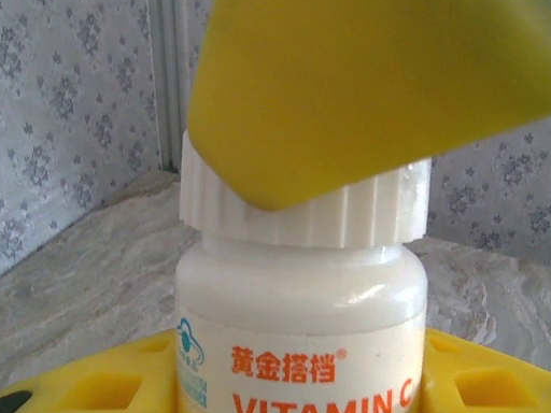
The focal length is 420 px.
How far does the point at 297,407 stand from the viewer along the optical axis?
0.192 feet

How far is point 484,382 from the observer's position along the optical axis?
2.79 inches

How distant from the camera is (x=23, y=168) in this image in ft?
1.574

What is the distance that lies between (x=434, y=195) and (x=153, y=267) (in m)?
0.417

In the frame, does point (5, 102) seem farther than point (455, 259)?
No

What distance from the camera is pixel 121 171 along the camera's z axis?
64.6cm

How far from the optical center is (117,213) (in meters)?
0.598

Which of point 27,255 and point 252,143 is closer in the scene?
point 252,143

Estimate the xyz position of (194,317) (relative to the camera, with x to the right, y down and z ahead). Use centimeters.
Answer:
(-1.2, 1.6, 6.4)

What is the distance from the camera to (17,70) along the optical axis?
44.2 cm

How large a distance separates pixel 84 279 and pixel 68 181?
140 millimetres

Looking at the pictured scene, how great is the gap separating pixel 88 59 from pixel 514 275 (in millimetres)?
608

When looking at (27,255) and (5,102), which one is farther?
(27,255)

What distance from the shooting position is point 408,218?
0.202 feet

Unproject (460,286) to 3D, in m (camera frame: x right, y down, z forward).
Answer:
(0.225, 0.098, 0.510)

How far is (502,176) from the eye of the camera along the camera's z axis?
1.920 feet

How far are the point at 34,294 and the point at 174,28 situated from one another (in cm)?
41.4

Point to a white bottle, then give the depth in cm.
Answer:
[300,304], 5.7 cm
